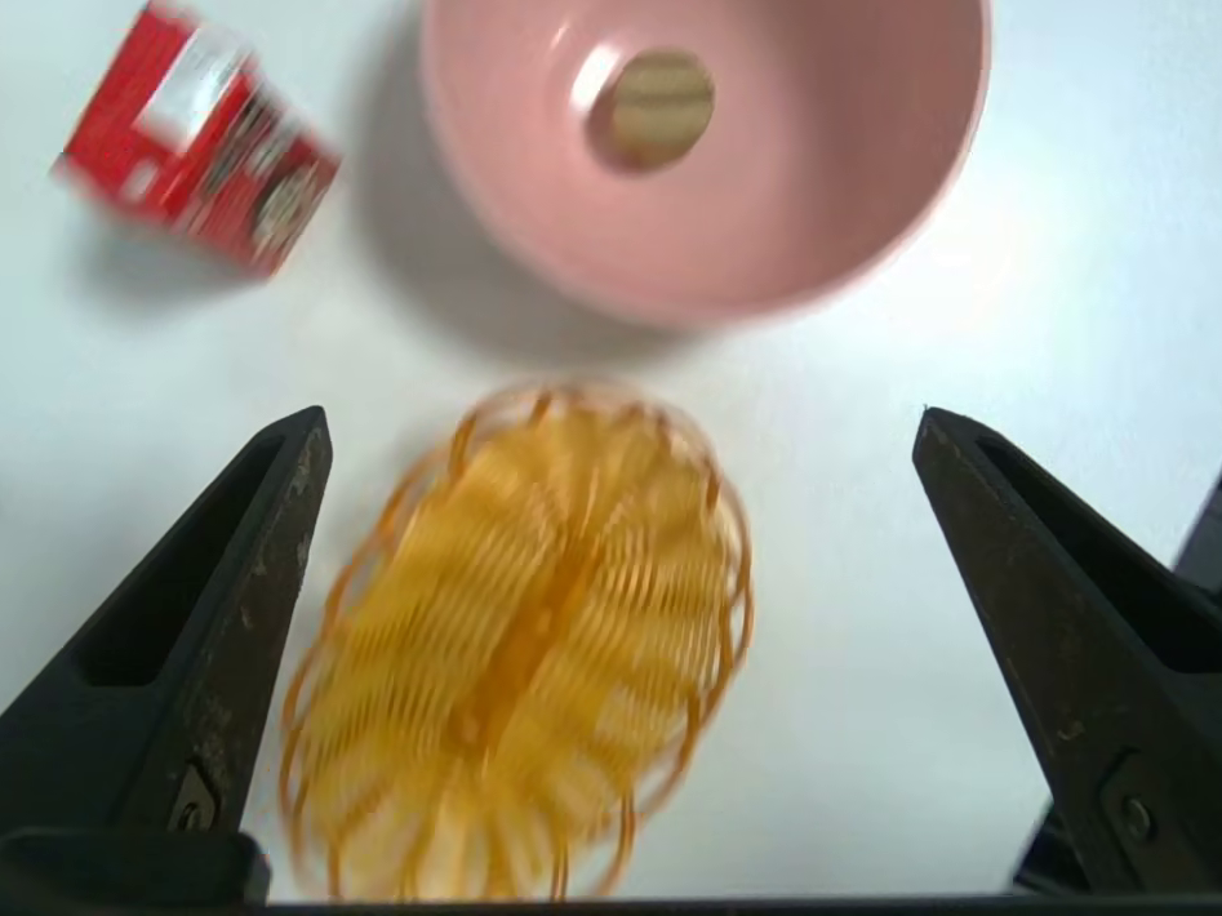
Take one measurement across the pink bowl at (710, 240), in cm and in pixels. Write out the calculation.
True size ~ 13.8 cm
Opposite edges: (444, 156), (963, 156)
Size in pixels = 963 - 444 = 519 px
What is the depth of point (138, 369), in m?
0.296
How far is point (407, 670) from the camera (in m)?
0.274
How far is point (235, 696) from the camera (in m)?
0.085
